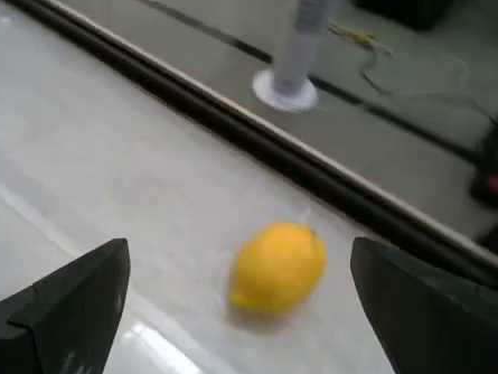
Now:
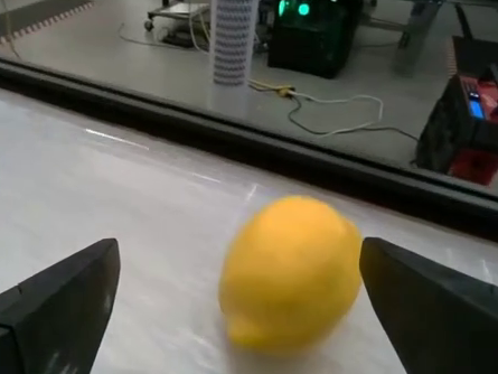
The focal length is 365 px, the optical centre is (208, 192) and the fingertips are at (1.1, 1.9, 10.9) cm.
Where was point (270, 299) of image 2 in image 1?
[257, 289]
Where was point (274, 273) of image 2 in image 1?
[262, 274]
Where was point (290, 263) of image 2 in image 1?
[272, 271]
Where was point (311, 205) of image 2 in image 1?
[300, 234]
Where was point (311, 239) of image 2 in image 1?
[289, 258]
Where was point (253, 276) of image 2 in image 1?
[250, 272]
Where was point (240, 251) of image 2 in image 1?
[247, 254]
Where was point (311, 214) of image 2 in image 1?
[294, 239]
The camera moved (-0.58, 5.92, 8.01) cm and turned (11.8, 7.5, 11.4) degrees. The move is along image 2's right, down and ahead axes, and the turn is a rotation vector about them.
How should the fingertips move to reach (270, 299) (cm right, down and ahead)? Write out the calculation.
Match in image 1: (257, 289)
Lens distortion: small
Corrected for the turn = (257, 289) rotated by (-11.8, -7.5, -11.4) degrees = (238, 365)
Parallax in y = 365 - 299 = 66 px
Pixels from centre = 365 - 192 = 173 px
Depth = (focal length * move down - pixels from centre * move ahead) / parallax = (365 * 5.92 - 173 * 8.01) / 66 = (2160.8 - 1385.73) / 66 = 775.07 / 66 = 11.7 cm
Right of the camera = (x - centre x) * depth / focal length = (270 - 208) * 11.7 / 365 = 2.0 cm
Down from the camera = (y - centre y) * depth / focal length = (299 - 192) * 11.7 / 365 = 3.4 cm
Offset = (right, down, depth) - fingertips = (2.0, 3.4, 11.7) - (1.1, 1.9, 10.9) = (0.9, 1.5, 0.8) cm
Would the fingertips close on that exact spot? maybe
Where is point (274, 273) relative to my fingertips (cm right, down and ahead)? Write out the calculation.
Match in image 1: (262, 274)
Lens distortion: small
Corrected for the turn = (262, 274) rotated by (-11.8, -7.5, -11.4) degrees = (240, 347)
Parallax in y = 347 - 273 = 74 px
Pixels from centre = 347 - 192 = 155 px
Depth = (focal length * move down - pixels from centre * move ahead) / parallax = (365 * 5.92 - 155 * 8.01) / 74 = (2160.8 - 1241.55) / 74 = 919.25 / 74 = 12.4 cm
Right of the camera = (x - centre x) * depth / focal length = (274 - 208) * 12.4 / 365 = 2.2 cm
Down from the camera = (y - centre y) * depth / focal length = (273 - 192) * 12.4 / 365 = 2.8 cm
Offset = (right, down, depth) - fingertips = (2.2, 2.8, 12.4) - (1.1, 1.9, 10.9) = (1.1, 0.9, 1.5) cm
Would the fingertips close on that exact spot? maybe
